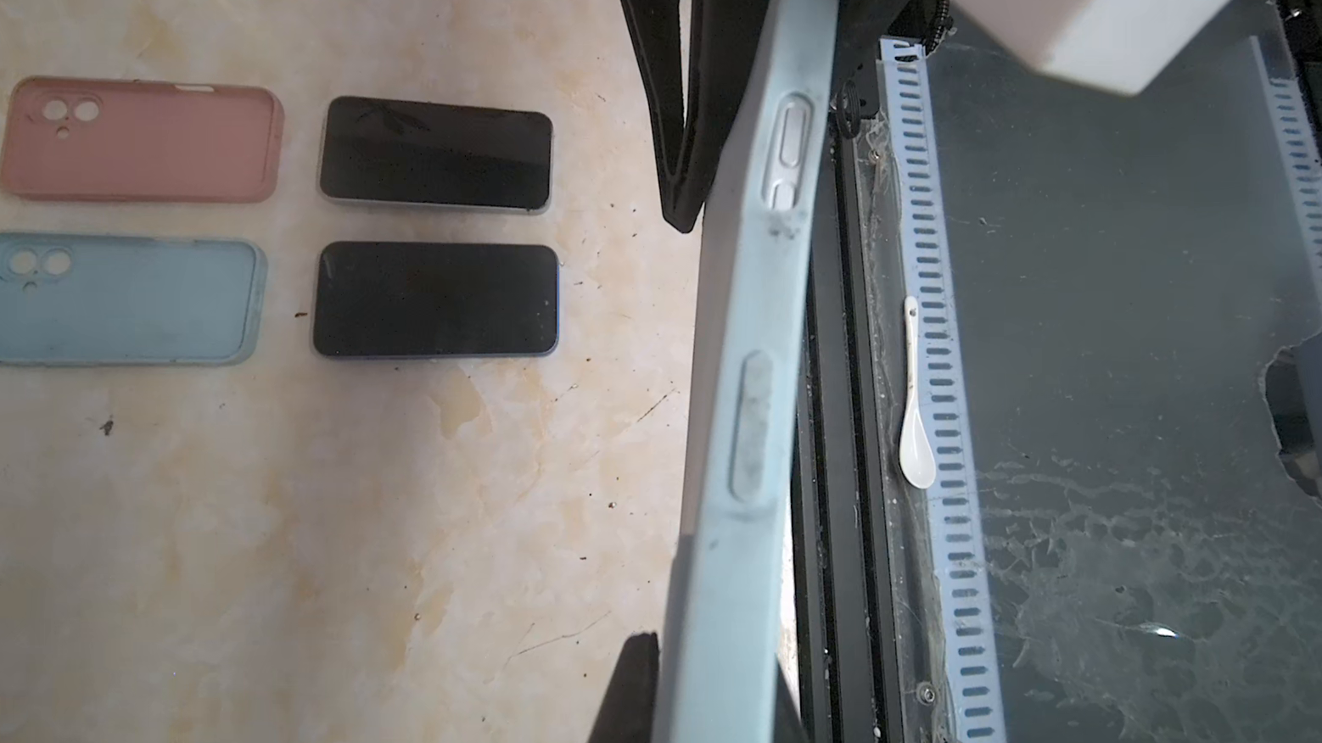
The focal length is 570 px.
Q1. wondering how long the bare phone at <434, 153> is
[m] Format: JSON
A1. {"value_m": 0.147}

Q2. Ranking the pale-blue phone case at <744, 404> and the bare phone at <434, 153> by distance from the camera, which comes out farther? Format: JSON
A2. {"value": "bare phone"}

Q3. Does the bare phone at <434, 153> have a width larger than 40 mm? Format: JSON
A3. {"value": true}

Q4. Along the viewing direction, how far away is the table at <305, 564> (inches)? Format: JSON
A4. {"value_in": 12.9}

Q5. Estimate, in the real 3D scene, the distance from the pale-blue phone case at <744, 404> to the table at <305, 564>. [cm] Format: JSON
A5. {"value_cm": 36.1}

